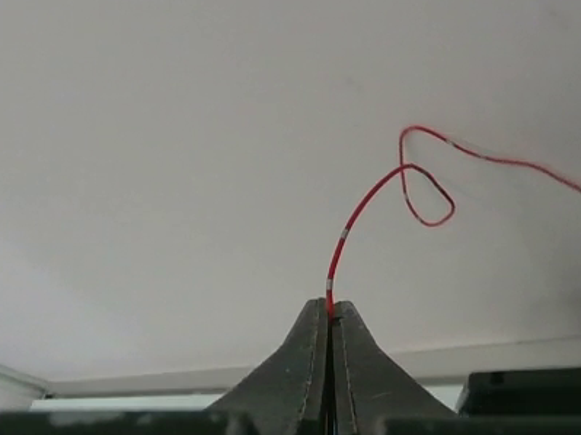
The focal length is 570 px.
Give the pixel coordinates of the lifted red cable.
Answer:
[517, 163]

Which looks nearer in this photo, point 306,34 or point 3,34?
point 306,34

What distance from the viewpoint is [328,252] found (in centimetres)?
33.9

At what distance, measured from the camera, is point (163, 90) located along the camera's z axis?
0.256 meters

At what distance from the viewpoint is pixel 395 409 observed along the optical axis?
0.077 m

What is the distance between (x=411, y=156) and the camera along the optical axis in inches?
9.76

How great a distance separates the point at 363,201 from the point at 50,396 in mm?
877

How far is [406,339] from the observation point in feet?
1.385

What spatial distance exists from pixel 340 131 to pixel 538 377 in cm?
14.6

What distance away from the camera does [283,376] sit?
9.2cm

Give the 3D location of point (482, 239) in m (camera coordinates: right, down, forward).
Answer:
(0.099, 0.011, 0.286)

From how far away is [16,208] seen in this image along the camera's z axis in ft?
1.304

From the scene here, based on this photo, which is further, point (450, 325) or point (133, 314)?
point (133, 314)

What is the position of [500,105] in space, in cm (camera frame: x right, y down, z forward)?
(7.9, -4.2, 21.0)

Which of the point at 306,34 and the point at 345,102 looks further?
the point at 345,102

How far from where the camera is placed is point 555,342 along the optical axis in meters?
0.354

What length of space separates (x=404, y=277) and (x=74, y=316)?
1.264 ft

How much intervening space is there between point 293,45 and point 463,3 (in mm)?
64
